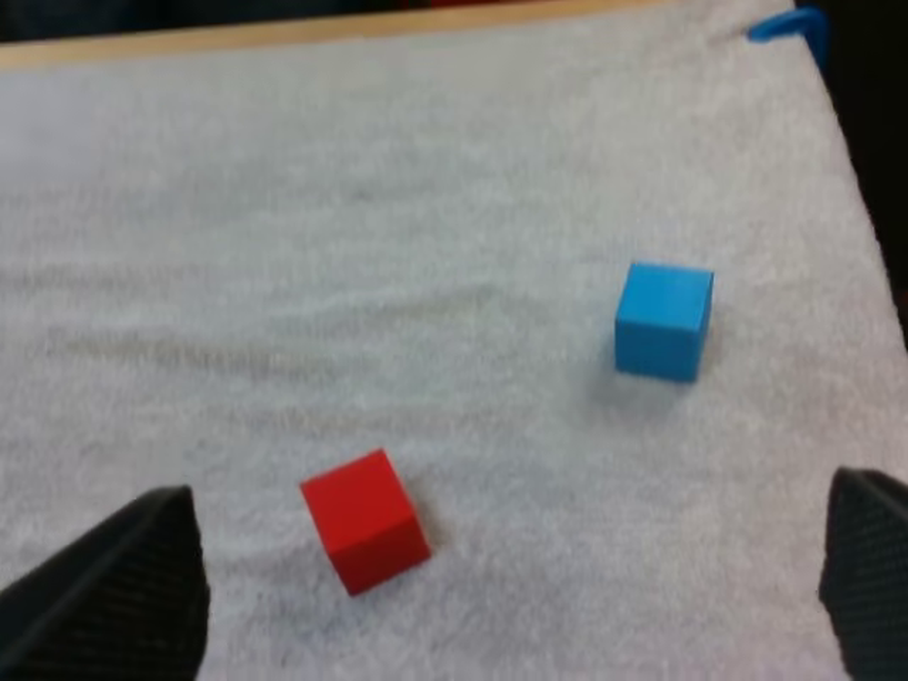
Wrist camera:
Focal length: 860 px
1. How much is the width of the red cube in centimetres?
3.9
